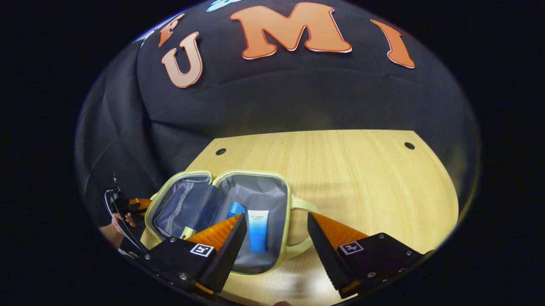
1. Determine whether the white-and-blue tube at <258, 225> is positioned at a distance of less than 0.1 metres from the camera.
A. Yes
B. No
B. No
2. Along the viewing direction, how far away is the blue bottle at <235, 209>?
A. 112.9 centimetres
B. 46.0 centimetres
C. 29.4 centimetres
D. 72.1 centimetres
C. 29.4 centimetres
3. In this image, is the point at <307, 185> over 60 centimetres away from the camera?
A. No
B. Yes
A. No
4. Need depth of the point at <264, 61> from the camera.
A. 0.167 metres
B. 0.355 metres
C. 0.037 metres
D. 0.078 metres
B. 0.355 metres
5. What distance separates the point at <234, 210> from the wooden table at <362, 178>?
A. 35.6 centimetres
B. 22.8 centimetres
A. 35.6 centimetres
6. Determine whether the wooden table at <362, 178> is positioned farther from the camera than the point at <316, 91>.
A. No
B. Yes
A. No
